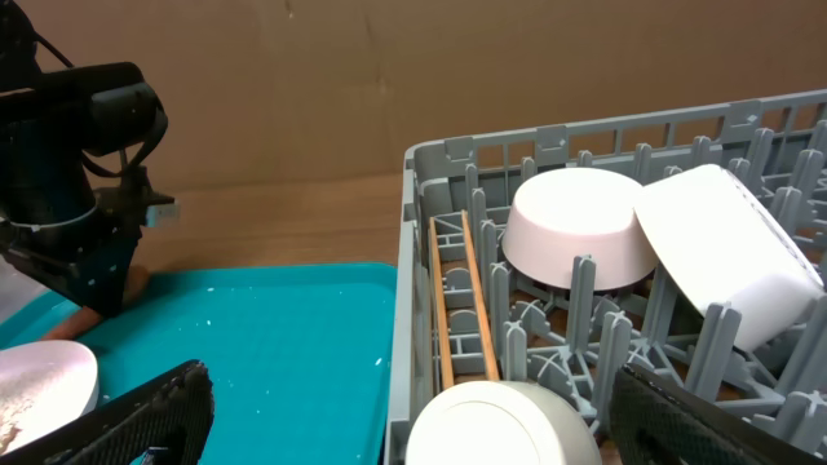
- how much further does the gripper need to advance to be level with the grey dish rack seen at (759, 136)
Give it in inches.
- 12.4 in
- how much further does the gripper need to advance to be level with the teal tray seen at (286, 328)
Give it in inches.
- 8.9 in
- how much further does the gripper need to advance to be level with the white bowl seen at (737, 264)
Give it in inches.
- 4.6 in
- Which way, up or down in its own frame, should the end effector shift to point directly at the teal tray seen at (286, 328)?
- down
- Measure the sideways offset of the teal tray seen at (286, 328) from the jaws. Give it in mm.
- left by 110 mm
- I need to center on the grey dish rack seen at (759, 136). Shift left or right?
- right
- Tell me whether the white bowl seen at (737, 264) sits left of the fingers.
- no
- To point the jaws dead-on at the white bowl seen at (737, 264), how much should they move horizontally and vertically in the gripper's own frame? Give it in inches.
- right by 6.6 in and down by 1.3 in
